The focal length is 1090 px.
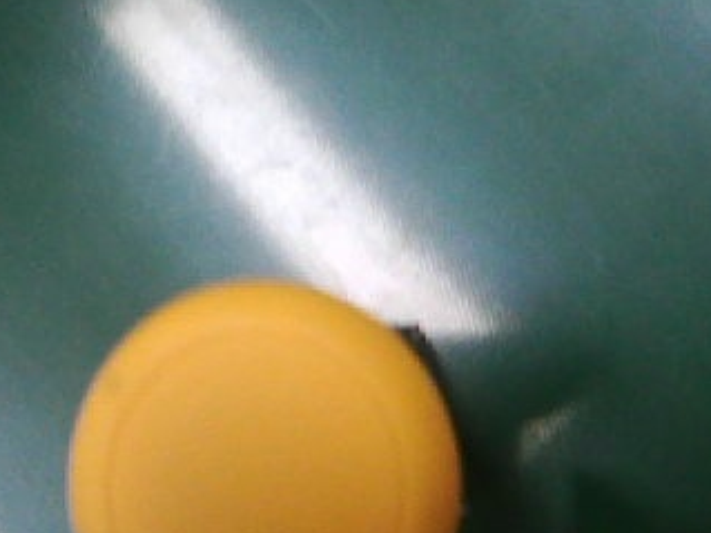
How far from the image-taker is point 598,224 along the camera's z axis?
179mm

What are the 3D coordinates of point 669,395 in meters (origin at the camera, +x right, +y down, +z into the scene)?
(0.049, 0.020, 0.174)

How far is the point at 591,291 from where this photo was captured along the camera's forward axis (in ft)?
0.585

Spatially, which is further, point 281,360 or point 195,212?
point 195,212

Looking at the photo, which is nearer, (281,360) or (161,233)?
(281,360)

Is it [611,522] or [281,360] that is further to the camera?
[611,522]

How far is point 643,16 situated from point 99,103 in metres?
0.091

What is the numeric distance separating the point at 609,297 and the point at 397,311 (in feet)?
0.111

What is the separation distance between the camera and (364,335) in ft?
0.396

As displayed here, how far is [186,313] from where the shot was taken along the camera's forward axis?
123mm

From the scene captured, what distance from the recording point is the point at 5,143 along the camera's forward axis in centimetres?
18.8

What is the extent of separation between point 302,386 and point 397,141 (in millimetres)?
76

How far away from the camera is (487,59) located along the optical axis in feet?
0.603

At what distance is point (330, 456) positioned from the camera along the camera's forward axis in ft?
0.378

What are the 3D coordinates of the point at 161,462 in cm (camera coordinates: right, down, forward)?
(-2.1, 2.1, 11.7)

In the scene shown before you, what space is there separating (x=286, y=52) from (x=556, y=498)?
0.086 metres

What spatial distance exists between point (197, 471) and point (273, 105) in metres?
0.085

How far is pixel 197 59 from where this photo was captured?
7.39 inches

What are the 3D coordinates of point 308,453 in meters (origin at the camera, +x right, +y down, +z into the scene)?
(-0.005, 0.020, 0.115)

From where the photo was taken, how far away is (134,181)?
7.33 inches

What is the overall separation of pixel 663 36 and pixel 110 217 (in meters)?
0.095
